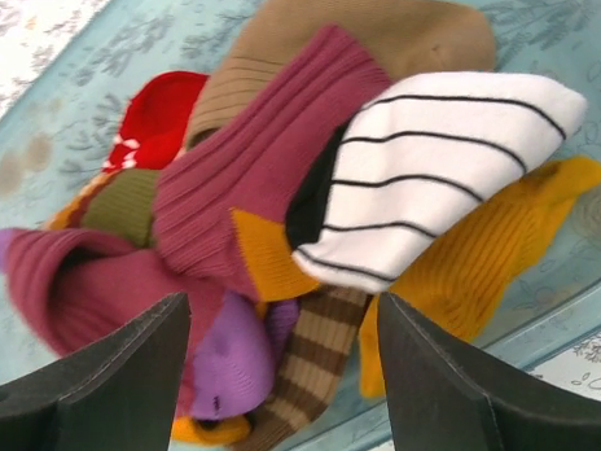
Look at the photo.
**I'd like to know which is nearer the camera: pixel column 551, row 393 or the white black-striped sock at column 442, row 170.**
pixel column 551, row 393

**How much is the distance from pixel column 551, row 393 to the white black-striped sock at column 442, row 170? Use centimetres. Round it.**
~9 centimetres

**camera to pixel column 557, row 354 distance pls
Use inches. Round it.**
~10 inches

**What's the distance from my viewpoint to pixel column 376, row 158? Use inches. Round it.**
~7 inches

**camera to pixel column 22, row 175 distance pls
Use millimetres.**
~400 millimetres

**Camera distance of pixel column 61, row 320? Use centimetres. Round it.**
~22 centimetres

